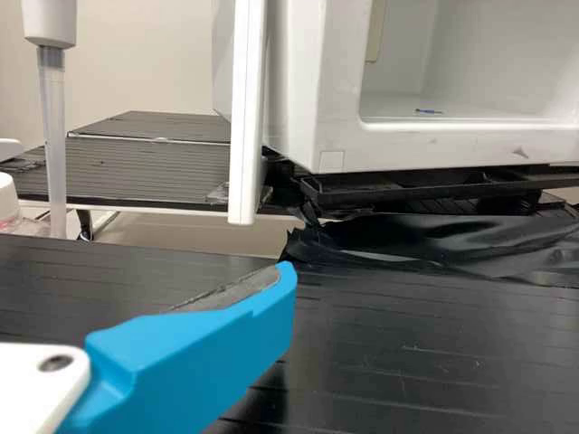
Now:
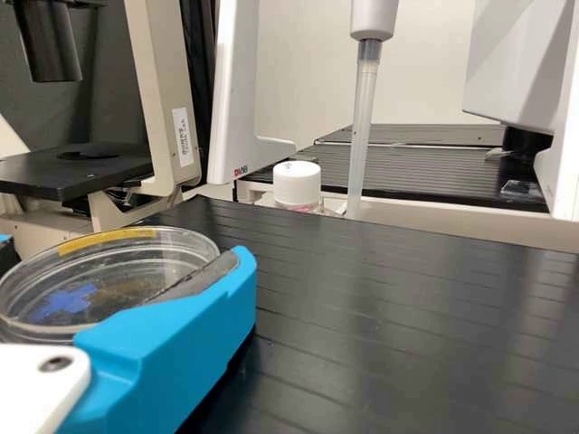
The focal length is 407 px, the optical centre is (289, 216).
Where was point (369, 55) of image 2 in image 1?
[50, 63]
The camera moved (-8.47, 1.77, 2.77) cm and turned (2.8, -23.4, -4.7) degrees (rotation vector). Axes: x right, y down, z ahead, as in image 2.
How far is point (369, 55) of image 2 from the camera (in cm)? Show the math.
Match in image 1: (50, 63)
Lens distortion: small
With the camera's turn undone = (50, 63) rotated by (-2.8, 23.4, 4.7) degrees = (251, 93)
Parallax in x = 251 - 369 = -118 px
Pixels from centre = 251 - 289 = -38 px
Depth = (focal length * move right - pixels from centre * move ahead) / parallax = (407 * (-8.47) - (-38) * 2.77) / (-118) = (-3447.29 - (-105.26)) / (-118) = -3342.03 / (-118) = 28.3 cm
